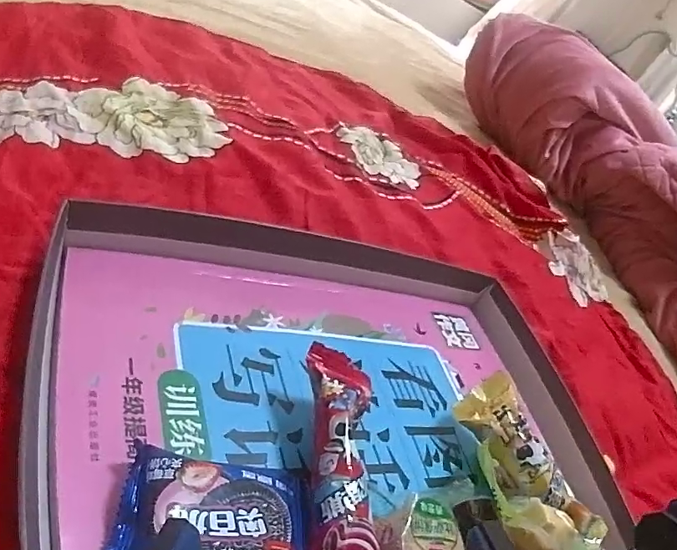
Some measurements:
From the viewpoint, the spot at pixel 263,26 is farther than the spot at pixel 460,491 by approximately 20.6 inches.
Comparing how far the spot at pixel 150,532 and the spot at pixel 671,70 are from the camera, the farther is the spot at pixel 671,70.
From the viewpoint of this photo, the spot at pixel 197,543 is 4.1 inches away.
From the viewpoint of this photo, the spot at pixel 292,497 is 7.0 inches away.
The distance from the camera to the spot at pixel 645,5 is 104.2 inches.
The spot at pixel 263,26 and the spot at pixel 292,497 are 29.4 inches apart.
